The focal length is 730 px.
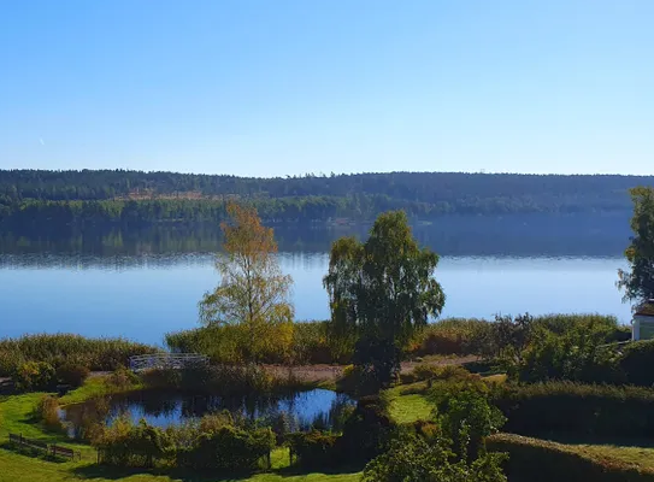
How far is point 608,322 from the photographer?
44.1m

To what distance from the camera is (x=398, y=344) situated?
3335cm

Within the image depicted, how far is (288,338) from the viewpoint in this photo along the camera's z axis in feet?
112

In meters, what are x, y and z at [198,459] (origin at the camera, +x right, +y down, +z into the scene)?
(-3.59, 6.09, 20.15)

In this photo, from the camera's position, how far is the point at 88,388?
101 feet

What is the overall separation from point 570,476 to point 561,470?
24 cm

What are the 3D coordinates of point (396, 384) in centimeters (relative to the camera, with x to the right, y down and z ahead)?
(306, 631, 3186)

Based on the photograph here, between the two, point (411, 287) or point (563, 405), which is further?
point (411, 287)

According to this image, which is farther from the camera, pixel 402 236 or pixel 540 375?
pixel 402 236

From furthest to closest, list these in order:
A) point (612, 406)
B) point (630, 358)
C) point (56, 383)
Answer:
1. point (56, 383)
2. point (630, 358)
3. point (612, 406)

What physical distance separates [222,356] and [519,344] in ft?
47.5

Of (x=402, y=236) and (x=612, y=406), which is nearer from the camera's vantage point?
(x=612, y=406)

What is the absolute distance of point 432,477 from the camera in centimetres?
1064

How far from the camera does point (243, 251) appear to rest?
34.3 meters

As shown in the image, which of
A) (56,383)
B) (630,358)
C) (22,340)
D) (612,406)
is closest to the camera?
(612,406)

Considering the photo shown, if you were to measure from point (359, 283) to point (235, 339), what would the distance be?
640 centimetres

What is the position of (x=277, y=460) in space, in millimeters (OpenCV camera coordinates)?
(-1436, 6393, 21067)

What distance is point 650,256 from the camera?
4410cm

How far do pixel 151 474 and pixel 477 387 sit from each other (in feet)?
33.5

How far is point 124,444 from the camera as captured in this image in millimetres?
20148

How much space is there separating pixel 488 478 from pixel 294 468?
10466 mm

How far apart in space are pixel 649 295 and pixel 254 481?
112 feet

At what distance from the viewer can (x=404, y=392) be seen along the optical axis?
29.9 m
